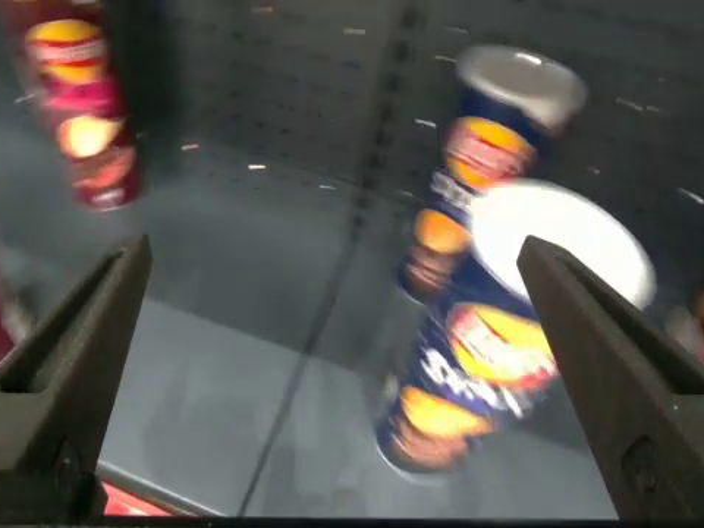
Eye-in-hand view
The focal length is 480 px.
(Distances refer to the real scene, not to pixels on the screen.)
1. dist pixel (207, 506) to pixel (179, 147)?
My estimate is 34.6 cm.
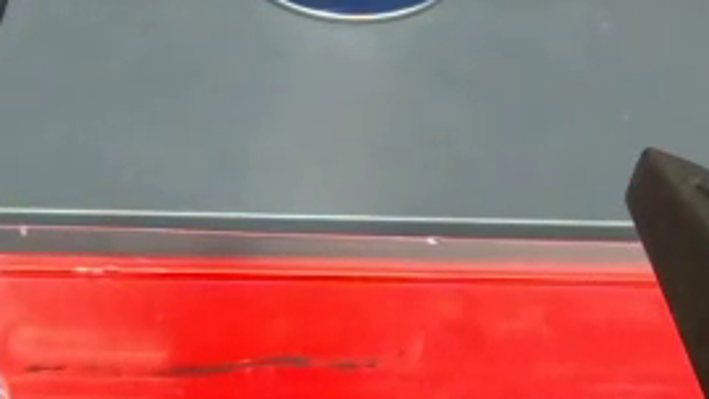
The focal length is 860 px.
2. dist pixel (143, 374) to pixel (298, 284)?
My estimate is 4.5 cm.
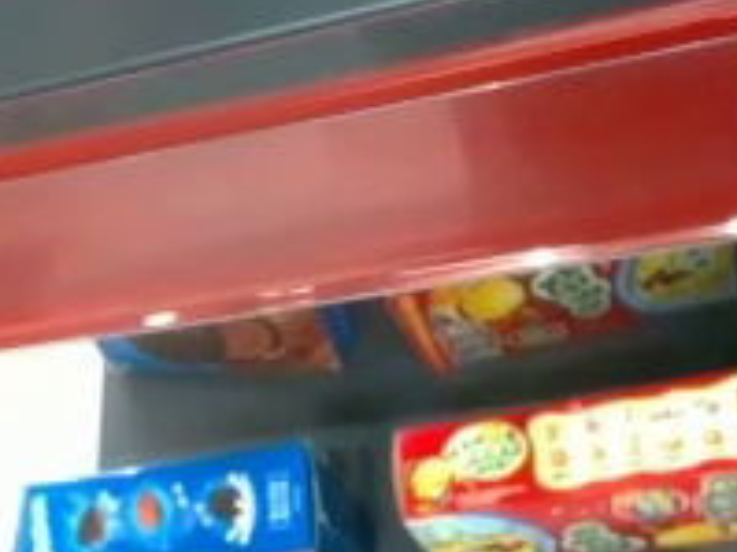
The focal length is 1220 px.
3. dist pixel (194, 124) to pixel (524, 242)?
My estimate is 5.8 cm.
